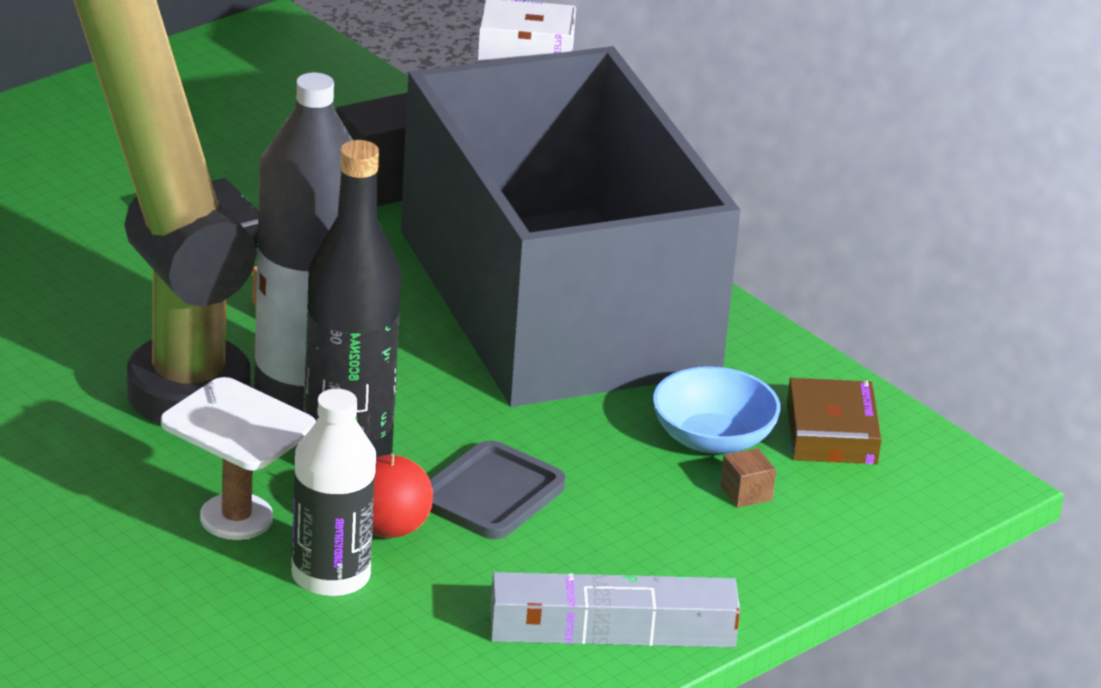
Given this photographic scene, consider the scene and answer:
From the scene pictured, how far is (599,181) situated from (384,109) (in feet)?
0.698

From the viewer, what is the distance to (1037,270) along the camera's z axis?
3524 millimetres

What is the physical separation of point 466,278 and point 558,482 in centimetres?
25.9

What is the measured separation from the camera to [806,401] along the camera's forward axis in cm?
311.1

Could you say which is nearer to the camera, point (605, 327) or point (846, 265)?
point (605, 327)

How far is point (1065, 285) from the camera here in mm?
3502

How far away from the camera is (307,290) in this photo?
3006 mm

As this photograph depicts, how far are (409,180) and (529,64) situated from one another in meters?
0.153

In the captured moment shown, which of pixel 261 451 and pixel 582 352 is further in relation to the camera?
pixel 582 352

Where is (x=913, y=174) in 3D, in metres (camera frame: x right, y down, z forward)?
(0.364, -0.170, 3.616)

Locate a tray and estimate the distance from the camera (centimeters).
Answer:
[495,489], 301.4 centimeters

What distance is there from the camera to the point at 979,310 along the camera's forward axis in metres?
3.607

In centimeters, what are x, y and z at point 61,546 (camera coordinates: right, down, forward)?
(-39.6, 16.4, 291.5)

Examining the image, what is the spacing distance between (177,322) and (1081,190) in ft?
3.046

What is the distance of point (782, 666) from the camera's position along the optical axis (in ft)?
13.279

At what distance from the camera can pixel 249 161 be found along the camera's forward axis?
3.444 metres

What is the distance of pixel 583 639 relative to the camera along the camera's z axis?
9.347 feet
